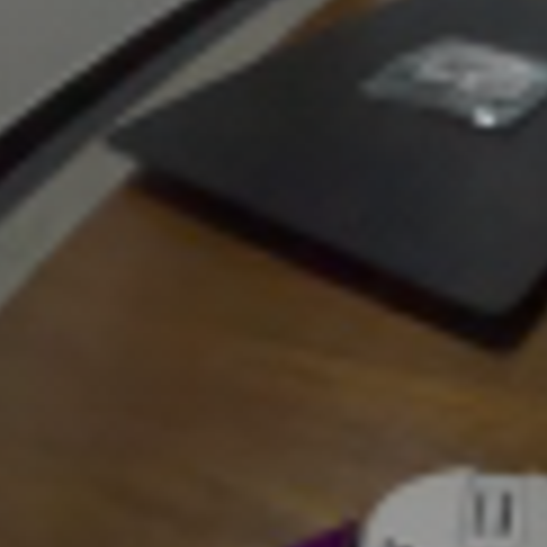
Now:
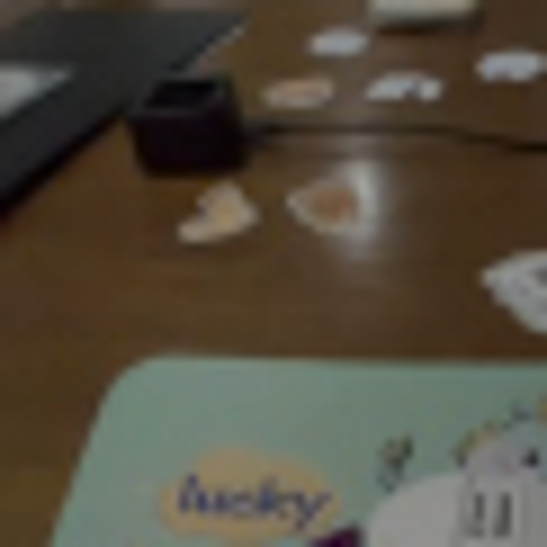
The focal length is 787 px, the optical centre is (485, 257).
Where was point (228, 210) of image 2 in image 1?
out of view
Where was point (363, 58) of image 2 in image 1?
out of view
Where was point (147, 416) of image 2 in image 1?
out of view
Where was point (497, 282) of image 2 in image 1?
out of view
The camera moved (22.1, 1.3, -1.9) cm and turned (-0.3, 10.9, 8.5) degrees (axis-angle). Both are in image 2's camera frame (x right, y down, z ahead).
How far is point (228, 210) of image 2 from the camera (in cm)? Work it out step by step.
Same point in image 1: out of view, so can't triangulate
Estimated depth ≈ 34.1 cm
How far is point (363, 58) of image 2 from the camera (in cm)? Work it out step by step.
Same point in image 1: out of view, so can't triangulate
Estimated depth ≈ 46.8 cm
